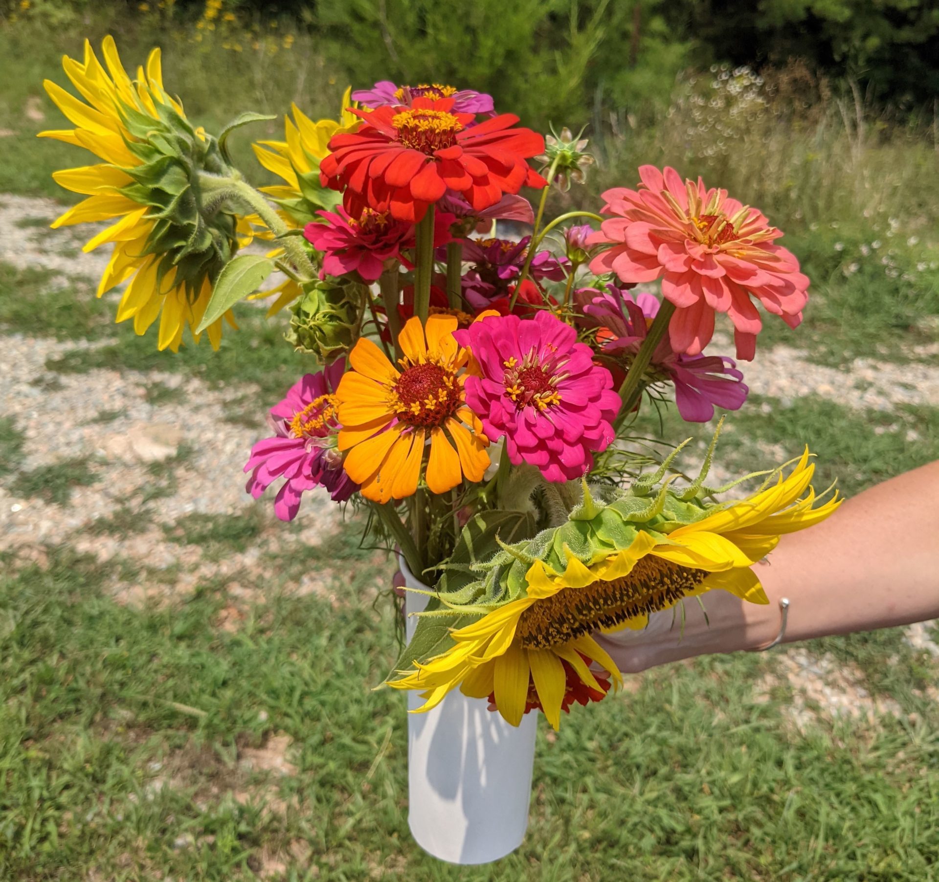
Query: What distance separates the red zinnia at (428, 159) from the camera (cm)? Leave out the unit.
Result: 49.5
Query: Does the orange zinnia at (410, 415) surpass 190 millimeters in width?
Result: no
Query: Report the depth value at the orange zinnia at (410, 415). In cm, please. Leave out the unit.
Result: 50.6
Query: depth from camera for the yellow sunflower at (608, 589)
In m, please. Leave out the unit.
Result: 0.520
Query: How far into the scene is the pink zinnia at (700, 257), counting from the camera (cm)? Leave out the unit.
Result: 47.9
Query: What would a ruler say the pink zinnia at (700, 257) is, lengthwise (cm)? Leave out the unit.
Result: 10.0
